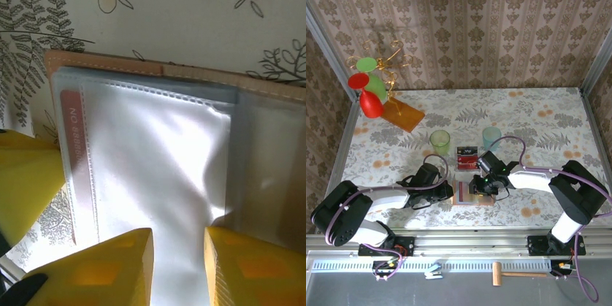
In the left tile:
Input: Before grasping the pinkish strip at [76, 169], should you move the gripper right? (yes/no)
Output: No.
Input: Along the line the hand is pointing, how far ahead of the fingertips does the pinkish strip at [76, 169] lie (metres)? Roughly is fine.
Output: 0.04
